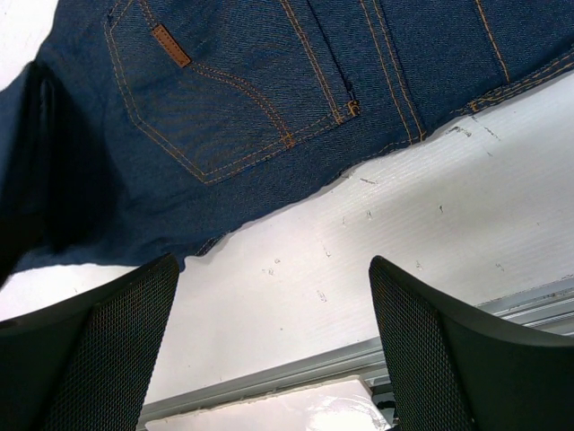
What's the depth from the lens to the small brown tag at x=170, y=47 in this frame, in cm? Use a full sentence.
The range from the camera to the small brown tag at x=170, y=47 is 25.3 cm.
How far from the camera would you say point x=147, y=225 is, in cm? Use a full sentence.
Point x=147, y=225 has a depth from the camera of 31.9 cm.
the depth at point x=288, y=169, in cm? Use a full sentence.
Point x=288, y=169 sits 25.6 cm from the camera.
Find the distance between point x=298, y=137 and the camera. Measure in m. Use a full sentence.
In camera coordinates, point x=298, y=137 has a depth of 0.244 m.
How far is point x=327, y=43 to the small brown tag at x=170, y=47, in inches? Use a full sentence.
The vector from point x=327, y=43 to the small brown tag at x=170, y=47 has a length of 4.6 in.
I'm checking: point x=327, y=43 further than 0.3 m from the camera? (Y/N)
N.
